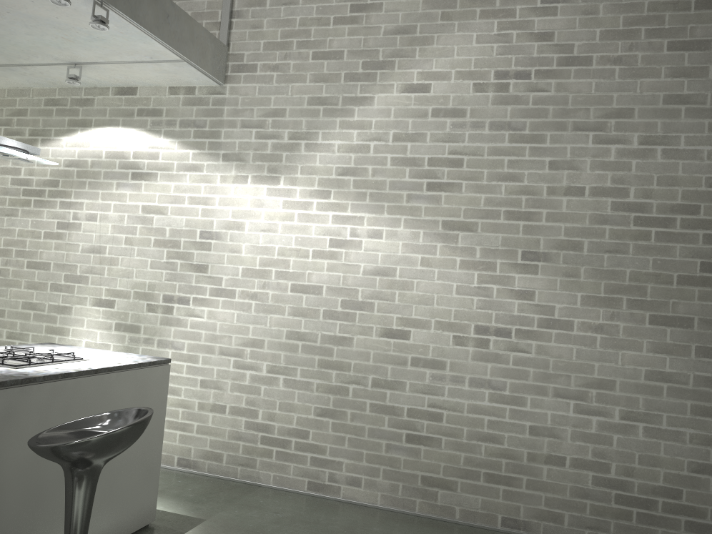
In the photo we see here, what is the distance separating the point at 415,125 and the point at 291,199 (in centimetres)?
106

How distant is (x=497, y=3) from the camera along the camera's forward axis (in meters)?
4.39

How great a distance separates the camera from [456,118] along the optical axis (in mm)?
4416

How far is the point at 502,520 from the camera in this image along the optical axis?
4.16 m

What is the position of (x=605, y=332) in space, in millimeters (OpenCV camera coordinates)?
(1595, 415, 4057)

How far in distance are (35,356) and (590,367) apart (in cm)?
324

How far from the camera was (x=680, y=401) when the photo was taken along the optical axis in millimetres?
3910

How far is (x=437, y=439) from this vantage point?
431 centimetres

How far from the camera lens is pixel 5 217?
216 inches

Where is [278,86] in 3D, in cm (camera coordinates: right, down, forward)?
(-59, -137, 482)

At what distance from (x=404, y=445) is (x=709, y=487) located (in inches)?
73.8

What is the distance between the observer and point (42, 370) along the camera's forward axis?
2.95 metres

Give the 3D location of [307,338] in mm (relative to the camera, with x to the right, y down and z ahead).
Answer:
(-352, 521, 4625)

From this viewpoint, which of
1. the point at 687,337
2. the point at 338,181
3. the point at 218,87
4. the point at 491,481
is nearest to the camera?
the point at 687,337

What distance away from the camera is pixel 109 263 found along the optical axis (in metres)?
5.15

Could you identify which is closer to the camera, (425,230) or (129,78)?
(425,230)

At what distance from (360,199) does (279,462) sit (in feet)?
6.58

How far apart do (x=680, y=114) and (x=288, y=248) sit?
2774 millimetres

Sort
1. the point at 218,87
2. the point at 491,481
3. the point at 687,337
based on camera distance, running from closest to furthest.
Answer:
the point at 687,337 → the point at 491,481 → the point at 218,87

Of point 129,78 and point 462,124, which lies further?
point 129,78

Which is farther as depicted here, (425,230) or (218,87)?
(218,87)

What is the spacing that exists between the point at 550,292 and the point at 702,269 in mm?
910

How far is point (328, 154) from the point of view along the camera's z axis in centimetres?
467
